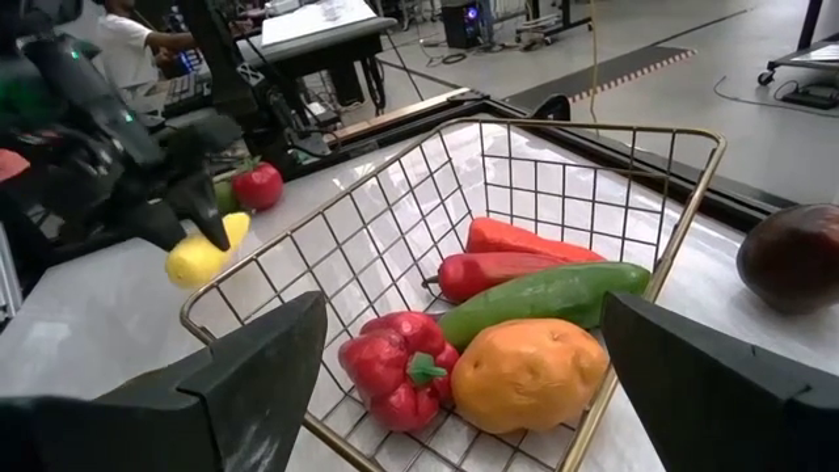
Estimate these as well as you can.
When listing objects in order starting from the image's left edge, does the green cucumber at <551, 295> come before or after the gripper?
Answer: After
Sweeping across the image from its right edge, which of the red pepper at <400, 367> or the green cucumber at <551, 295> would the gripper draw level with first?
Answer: The green cucumber
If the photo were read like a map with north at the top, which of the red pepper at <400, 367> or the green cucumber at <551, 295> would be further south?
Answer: The red pepper
